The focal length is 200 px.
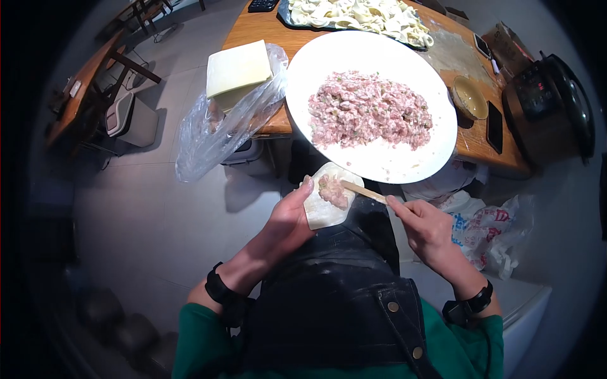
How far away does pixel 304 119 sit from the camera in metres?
0.291

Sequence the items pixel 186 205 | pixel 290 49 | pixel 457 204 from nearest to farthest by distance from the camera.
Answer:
pixel 290 49 < pixel 457 204 < pixel 186 205

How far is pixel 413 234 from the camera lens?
25.0 centimetres

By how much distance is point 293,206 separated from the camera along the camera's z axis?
0.833ft

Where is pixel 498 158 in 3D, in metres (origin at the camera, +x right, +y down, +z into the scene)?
(0.496, -0.109, 0.359)

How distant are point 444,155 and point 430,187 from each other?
1.969 feet

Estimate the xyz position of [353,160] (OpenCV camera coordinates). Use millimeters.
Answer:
(52, -57, 294)

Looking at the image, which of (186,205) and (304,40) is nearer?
(304,40)

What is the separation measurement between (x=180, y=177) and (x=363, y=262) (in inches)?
14.49

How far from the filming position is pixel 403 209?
254 mm

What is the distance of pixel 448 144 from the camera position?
1.031 ft

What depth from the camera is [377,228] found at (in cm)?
41.5

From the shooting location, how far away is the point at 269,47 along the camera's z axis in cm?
25.1

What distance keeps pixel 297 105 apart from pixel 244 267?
0.873 feet

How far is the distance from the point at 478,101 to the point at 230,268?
0.624 metres

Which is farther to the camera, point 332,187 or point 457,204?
point 457,204

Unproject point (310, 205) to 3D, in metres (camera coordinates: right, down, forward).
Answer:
(-0.013, 0.011, 0.279)

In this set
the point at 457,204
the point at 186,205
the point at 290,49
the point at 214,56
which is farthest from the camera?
the point at 186,205

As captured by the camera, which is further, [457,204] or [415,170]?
[457,204]

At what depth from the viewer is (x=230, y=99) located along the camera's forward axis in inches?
9.89

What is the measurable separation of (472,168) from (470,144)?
47.8 cm

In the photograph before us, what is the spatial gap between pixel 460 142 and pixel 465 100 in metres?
0.119

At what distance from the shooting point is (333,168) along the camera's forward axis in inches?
11.10
